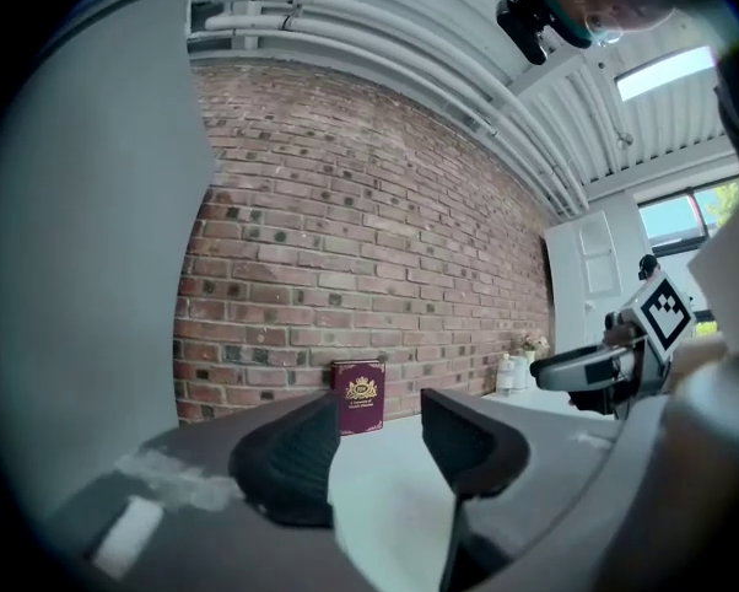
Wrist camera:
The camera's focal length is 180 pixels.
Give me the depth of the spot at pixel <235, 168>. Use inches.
Close to 18.5 in.
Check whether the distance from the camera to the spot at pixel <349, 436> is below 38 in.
yes
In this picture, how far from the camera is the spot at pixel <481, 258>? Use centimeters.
It's about 83.4 cm away.
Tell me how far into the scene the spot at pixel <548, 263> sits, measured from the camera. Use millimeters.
It's roughly 1236 mm from the lens.
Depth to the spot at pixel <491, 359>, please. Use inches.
Around 31.0 in.
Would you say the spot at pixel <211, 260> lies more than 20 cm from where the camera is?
yes
